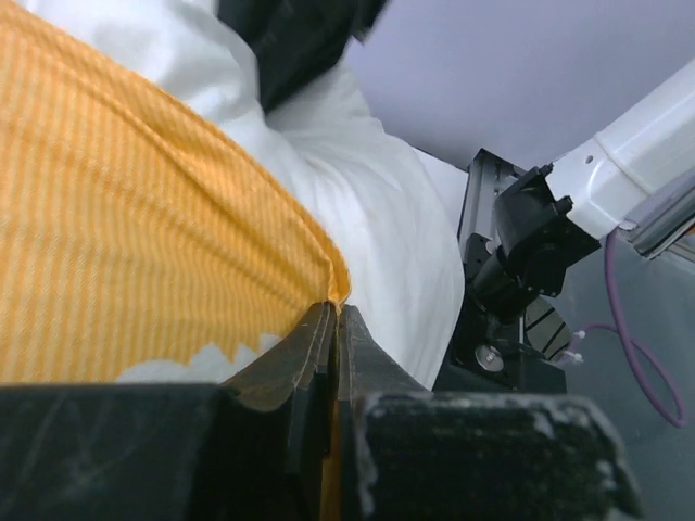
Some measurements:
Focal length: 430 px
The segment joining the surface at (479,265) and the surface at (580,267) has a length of 0.18 m.
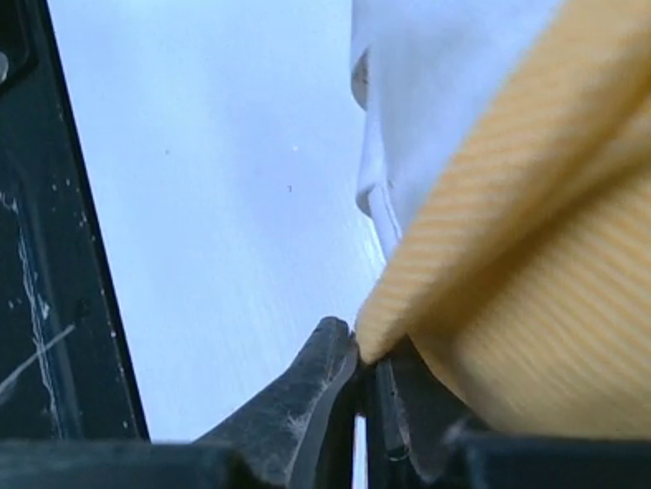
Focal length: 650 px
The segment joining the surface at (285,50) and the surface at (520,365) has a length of 0.29 m.
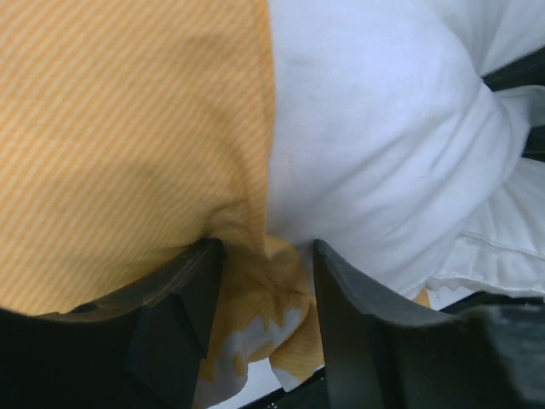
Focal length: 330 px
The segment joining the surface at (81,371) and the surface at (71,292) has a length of 0.08 m.
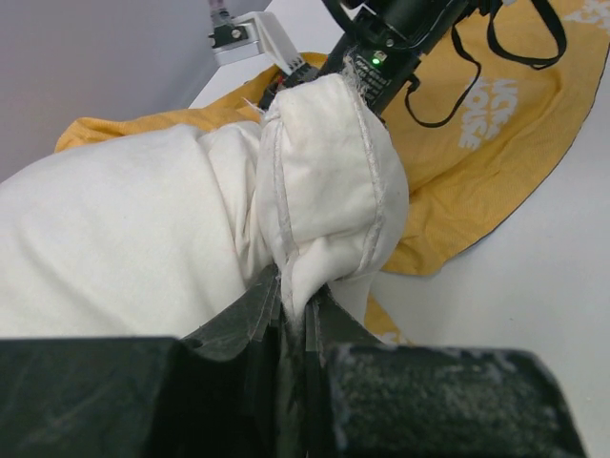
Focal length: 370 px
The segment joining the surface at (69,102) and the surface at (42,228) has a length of 0.44 m.
